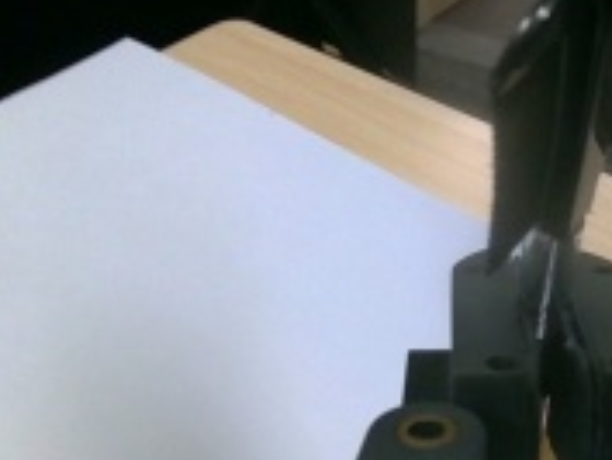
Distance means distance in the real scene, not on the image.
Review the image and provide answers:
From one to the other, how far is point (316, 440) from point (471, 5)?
6.355 ft

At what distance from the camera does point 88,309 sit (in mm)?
442

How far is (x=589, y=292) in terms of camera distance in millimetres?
89

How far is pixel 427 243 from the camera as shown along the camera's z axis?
1.398 feet

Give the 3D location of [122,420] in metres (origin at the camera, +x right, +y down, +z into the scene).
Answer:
(-0.084, 0.091, 0.379)

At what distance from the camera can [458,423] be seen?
70mm

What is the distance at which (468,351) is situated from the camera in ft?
0.262

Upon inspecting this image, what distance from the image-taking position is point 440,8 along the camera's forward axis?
2029 mm

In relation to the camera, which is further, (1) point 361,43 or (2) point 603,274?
(1) point 361,43

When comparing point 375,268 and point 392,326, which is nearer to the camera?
point 392,326

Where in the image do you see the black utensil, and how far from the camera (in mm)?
[582,95], 79 mm

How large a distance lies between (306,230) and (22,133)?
255 mm

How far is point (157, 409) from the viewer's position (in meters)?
0.379

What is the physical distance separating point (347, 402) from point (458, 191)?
7.32 inches

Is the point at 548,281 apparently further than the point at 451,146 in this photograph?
No

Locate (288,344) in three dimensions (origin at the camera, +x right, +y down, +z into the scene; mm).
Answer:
(-7, 58, 392)

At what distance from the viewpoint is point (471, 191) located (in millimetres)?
483
